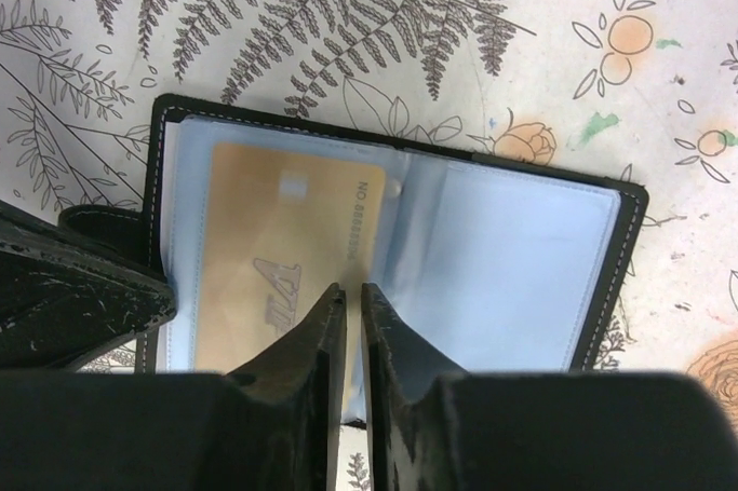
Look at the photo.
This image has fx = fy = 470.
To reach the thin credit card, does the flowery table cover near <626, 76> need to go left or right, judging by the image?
left
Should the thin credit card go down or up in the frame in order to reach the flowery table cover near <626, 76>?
up
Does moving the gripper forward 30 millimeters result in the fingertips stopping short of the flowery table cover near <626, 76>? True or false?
true
